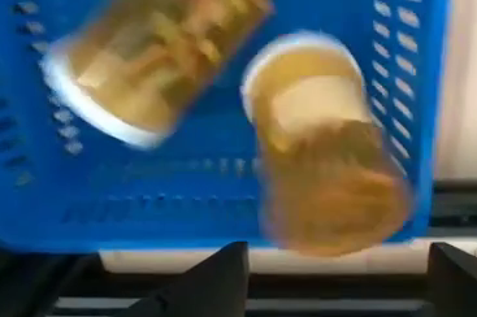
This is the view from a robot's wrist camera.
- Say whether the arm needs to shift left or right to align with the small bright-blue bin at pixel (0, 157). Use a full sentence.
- The small bright-blue bin at pixel (0, 157) is positioned to the gripper's left.
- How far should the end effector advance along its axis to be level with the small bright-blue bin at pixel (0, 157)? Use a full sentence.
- The small bright-blue bin at pixel (0, 157) lies ahead of the gripper tips, along the gripper axis, by 5.5 cm.
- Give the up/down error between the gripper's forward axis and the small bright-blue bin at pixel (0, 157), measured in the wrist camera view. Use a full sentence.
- To bring the jaws onto the small bright-blue bin at pixel (0, 157) vertically in the wrist view, the gripper should travel 1.1 cm up.
